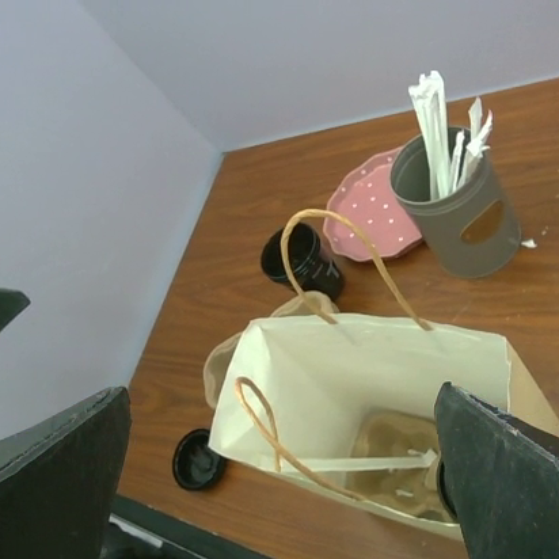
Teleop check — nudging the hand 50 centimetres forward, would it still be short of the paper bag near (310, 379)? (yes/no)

No

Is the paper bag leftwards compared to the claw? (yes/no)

No

